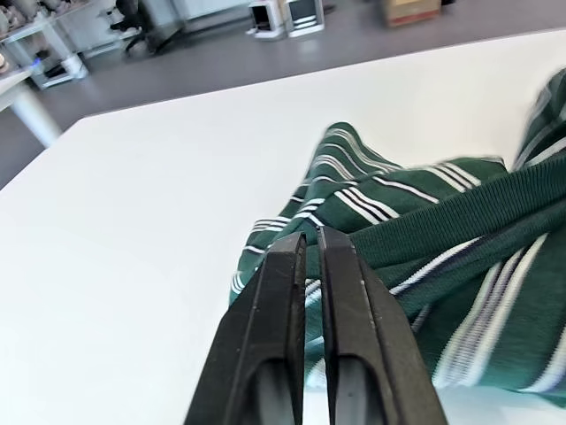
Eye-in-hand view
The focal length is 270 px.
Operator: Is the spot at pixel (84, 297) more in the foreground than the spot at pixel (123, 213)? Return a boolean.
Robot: true
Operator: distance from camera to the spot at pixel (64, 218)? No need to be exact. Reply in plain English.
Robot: Roughly 334 mm.
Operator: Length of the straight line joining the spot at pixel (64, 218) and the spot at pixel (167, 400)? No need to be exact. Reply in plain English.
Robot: My estimate is 287 mm.
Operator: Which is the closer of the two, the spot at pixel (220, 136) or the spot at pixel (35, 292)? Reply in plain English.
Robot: the spot at pixel (35, 292)
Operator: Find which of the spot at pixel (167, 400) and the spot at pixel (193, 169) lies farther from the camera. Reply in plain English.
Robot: That's the spot at pixel (193, 169).
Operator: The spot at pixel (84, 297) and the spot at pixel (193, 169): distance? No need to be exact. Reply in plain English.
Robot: That's roughly 171 mm.
